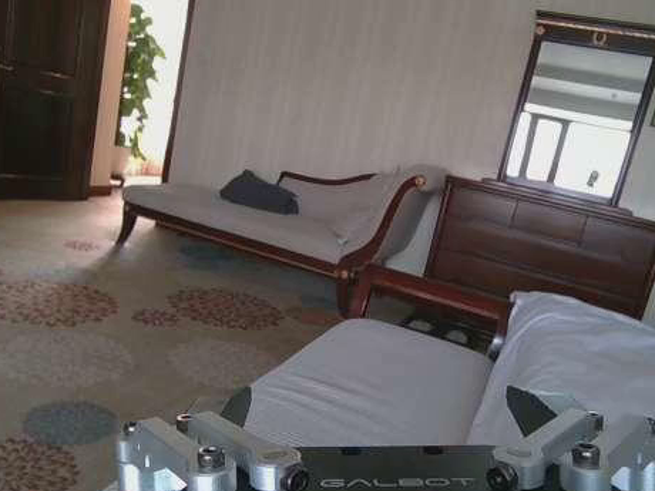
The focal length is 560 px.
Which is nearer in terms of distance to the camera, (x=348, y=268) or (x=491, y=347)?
(x=491, y=347)

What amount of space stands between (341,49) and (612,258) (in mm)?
2009

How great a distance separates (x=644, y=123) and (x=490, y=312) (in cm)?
209.6

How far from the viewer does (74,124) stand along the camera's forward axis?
4073 millimetres

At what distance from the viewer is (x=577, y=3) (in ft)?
10.00

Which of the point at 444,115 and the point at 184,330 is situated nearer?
the point at 184,330

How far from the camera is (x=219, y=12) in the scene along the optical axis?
3.76 meters

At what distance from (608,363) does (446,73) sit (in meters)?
2.60

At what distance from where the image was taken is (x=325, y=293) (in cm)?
327.0

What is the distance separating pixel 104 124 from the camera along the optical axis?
14.406 ft

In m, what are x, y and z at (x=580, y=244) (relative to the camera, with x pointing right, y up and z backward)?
(1.261, 0.008, -2.765)

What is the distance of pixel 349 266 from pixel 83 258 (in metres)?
1.39

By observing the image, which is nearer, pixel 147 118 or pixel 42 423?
pixel 42 423

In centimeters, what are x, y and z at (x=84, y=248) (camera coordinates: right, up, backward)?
(-134.3, -1.7, -315.4)

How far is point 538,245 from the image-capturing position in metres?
2.83

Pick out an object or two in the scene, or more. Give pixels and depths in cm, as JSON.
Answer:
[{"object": "dresser", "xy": [547, 241], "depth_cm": 281.9}, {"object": "chaise", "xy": [276, 212], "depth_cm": 347.5}, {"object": "bench", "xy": [363, 382], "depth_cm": 116.4}]

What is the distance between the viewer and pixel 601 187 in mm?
3074

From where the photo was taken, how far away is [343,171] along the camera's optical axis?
11.832ft
